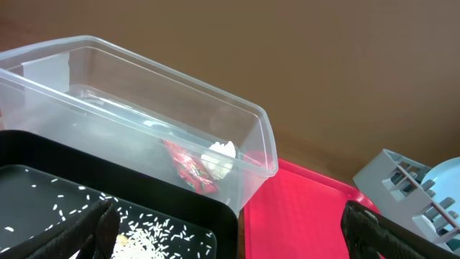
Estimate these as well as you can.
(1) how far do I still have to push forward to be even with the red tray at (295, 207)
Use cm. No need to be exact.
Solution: 22 centimetres.
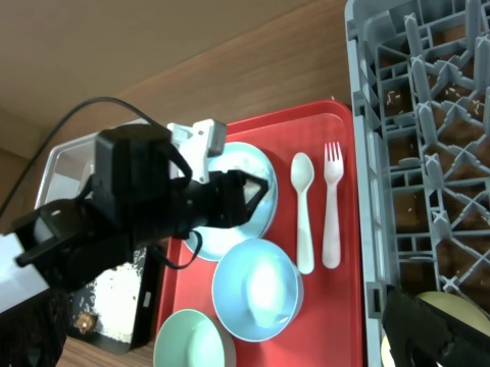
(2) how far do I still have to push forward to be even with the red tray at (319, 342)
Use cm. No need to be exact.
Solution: 20 centimetres.
